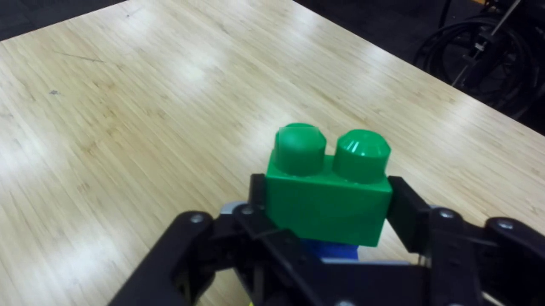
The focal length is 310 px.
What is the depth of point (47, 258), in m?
0.217
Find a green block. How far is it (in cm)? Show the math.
Position in the image: (325, 208)
Opposite edges: (265, 176), (391, 191)
Size in the image = √((391 − 265)² + (191 − 176)²) = 127 px
Actual size ≈ 6.0 cm
Depth = focal length × actual size / size in the image = 310 × 6.0 / 127 = 14.6 cm
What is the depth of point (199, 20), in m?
0.416
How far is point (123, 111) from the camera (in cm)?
30.8
